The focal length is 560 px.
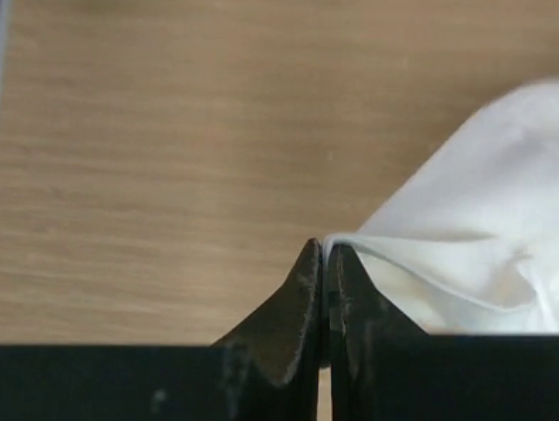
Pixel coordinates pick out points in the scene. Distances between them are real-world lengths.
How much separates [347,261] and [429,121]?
332 mm

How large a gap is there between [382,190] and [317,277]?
0.328 meters

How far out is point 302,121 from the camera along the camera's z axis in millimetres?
448

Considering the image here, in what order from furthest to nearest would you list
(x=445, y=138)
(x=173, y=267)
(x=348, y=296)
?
(x=173, y=267), (x=445, y=138), (x=348, y=296)

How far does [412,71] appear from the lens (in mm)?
436

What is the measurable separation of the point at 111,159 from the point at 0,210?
10.1 cm

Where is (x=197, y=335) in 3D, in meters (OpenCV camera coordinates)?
(-0.064, 0.098, 0.454)

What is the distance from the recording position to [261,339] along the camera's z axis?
8.6 cm

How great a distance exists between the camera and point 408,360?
3.4cm

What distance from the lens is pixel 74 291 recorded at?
1.542 ft

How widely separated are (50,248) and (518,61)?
409mm

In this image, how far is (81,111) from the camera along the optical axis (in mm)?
475

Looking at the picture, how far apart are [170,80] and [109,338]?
0.701 feet

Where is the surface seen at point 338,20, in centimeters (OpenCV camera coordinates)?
(4.9, -15.5, 44.7)

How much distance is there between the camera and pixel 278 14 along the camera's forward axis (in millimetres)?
454

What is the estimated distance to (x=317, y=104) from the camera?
1.466 ft

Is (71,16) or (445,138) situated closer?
(445,138)

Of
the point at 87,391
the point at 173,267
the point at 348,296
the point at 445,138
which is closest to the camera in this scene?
the point at 87,391

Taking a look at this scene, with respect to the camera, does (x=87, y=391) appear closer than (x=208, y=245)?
Yes

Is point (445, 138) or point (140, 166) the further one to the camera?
point (140, 166)

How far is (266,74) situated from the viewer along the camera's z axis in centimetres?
45.4

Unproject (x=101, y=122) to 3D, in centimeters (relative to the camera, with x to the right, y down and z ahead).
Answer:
(-14.5, -7.3, 47.2)

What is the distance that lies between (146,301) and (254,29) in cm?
23.7
